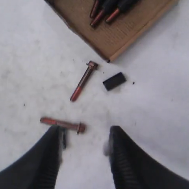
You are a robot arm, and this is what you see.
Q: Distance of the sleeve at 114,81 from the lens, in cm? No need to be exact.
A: 29
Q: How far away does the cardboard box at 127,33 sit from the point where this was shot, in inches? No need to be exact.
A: 12
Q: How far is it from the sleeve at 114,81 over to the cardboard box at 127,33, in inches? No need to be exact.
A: 3
